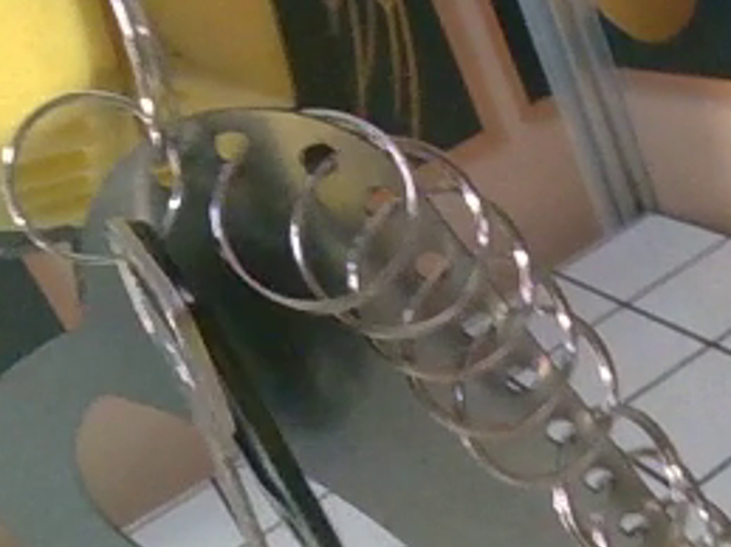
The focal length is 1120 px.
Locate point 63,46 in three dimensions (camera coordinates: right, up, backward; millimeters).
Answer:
(-33, 25, -127)

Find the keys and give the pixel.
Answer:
(255, 444)

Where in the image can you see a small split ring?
[134,35]

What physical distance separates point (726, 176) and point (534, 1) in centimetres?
20.5

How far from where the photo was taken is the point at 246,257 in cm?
13.4

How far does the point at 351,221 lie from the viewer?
0.13 meters

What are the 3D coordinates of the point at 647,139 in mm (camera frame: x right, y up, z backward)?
(230, 109, -891)

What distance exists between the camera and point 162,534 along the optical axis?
0.77 meters

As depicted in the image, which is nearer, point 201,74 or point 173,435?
point 201,74

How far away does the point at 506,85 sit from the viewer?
887mm

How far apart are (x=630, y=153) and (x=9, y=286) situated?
48.8cm

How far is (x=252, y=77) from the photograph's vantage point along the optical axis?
0.15 meters

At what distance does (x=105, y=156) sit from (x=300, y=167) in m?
0.03

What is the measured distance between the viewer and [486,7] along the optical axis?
0.87 m

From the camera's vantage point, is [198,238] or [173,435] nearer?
[198,238]

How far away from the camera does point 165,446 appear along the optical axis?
0.83 metres

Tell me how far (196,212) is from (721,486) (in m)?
0.49

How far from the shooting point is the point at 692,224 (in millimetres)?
869
